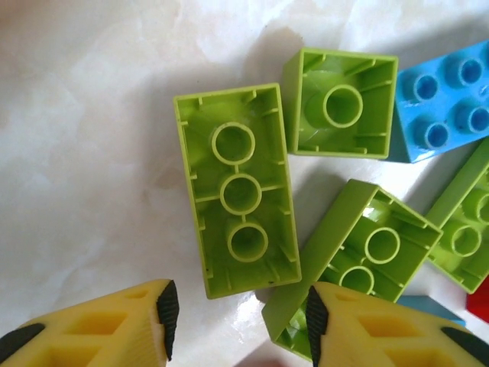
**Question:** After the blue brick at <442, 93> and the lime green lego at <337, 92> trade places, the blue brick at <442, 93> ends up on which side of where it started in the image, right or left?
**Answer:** Left.

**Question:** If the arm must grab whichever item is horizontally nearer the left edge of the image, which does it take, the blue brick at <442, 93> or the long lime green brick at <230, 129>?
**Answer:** The long lime green brick.

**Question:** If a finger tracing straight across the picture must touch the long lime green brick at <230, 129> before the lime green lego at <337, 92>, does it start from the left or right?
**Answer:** Left.

